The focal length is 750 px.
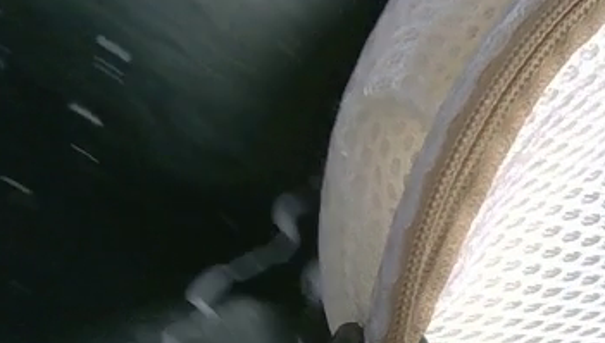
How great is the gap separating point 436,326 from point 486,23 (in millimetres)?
49

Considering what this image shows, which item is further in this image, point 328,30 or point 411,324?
point 328,30

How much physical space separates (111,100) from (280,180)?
0.03 metres

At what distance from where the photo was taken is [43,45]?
132 millimetres

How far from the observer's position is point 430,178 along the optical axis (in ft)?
0.35

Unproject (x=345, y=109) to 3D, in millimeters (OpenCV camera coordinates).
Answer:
(8, -11, 140)

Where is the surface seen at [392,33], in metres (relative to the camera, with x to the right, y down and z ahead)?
(0.016, -0.024, 0.131)

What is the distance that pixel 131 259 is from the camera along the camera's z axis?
0.486 ft

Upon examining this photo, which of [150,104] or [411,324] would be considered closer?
[411,324]

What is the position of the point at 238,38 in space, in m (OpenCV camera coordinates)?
(-0.011, -0.023, 0.139)

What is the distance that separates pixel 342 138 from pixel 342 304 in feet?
0.10

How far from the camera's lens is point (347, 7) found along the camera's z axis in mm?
142

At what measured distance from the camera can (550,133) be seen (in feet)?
0.38

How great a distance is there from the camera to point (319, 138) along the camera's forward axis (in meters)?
0.15

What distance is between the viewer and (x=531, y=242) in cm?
12.5

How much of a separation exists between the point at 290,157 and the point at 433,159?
0.05m

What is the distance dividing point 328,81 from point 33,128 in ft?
0.17

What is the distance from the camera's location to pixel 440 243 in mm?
107

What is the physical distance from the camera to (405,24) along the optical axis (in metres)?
0.13

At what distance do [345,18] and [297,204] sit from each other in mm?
38

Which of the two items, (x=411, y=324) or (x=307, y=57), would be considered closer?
(x=411, y=324)
